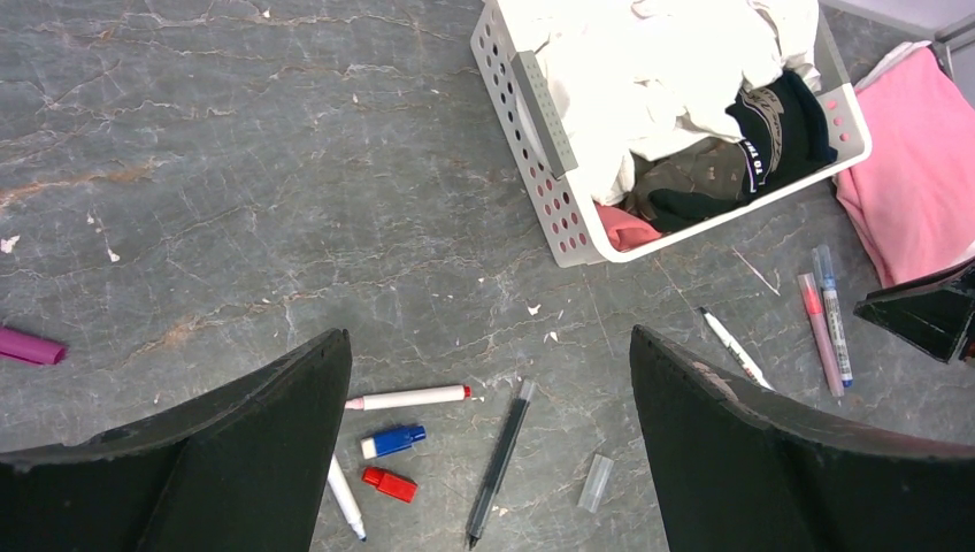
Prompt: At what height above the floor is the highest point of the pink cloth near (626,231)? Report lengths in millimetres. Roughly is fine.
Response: Its top is 88 millimetres up.

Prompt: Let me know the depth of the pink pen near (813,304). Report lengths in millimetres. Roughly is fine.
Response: Close to 466 millimetres.

